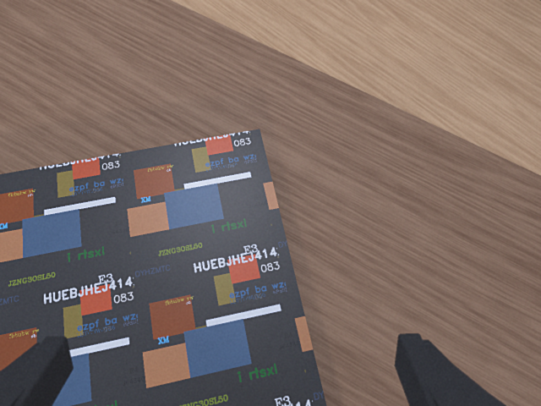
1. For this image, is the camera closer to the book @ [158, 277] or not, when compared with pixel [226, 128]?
yep
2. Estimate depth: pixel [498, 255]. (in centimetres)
25.5cm
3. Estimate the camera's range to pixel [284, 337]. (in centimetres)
21.2cm
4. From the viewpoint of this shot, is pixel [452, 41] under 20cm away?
nope
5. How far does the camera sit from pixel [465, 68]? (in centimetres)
30.5cm
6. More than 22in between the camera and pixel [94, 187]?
nope
